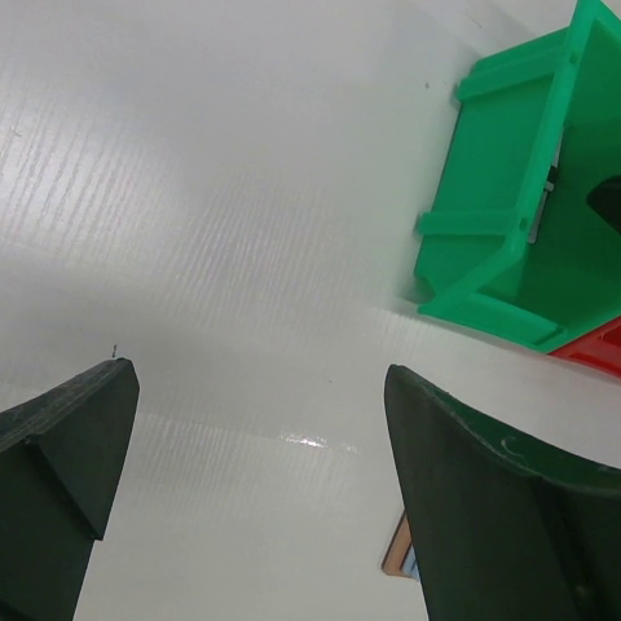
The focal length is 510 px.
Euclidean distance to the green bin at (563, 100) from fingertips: 22.4 cm.
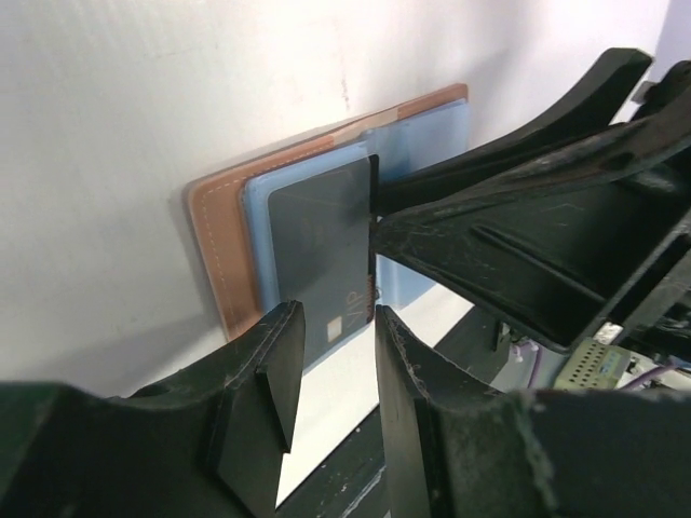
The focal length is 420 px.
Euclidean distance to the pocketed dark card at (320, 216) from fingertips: 3.6 cm.
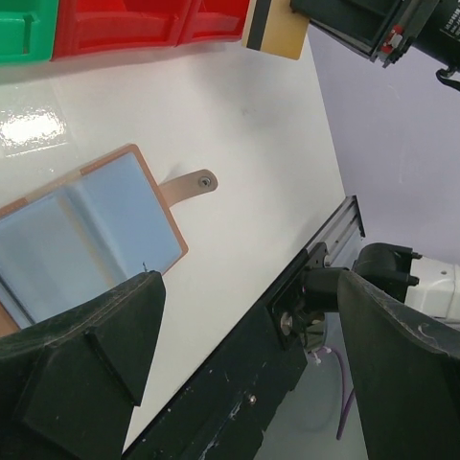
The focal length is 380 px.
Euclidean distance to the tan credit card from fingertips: 24.9 cm.
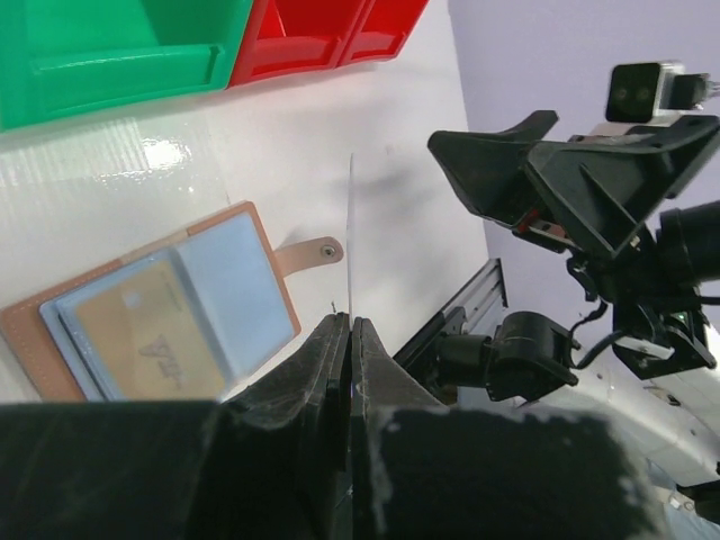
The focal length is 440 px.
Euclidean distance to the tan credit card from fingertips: 13.7 cm.
